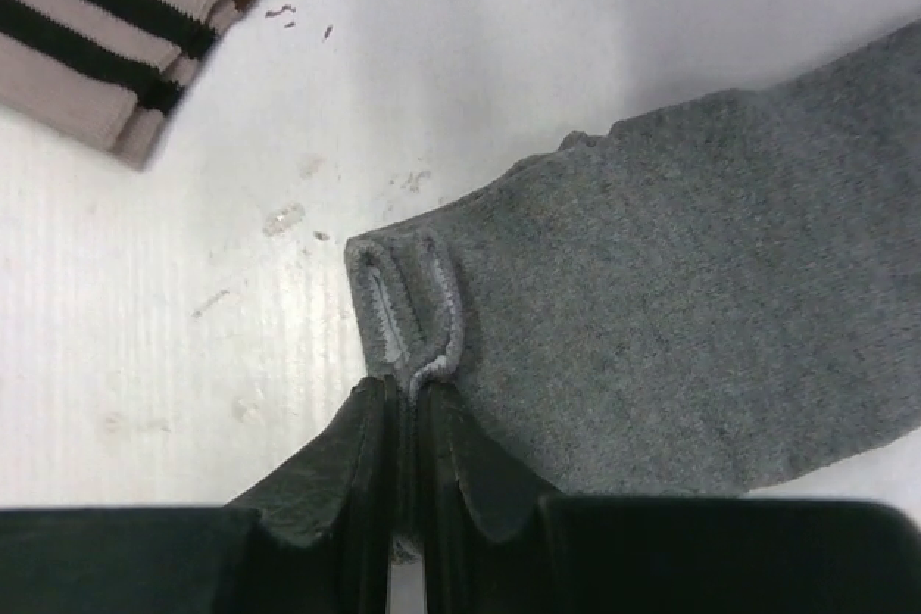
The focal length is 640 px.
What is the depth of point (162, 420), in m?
0.17
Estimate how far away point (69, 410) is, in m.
0.17
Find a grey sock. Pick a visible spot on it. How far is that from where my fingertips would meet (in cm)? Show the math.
Where the fingertips would meet: at (405, 394), depth ~ 14.9 cm
Grey sock: at (746, 276), depth ~ 14.7 cm
Ahead = object depth - fingertip depth = 14.7 - 14.9 = -0.2 cm
Right of the fingertips ~ 7.9 cm
Down from the fingertips ~ -2.7 cm
Straight-line distance = sqrt(ahead**2 + right**2 + down**2) = sqrt((-0.2)**2 + 7.9**2 + (-2.7)**2) = 8.4 cm
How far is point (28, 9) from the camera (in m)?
0.18
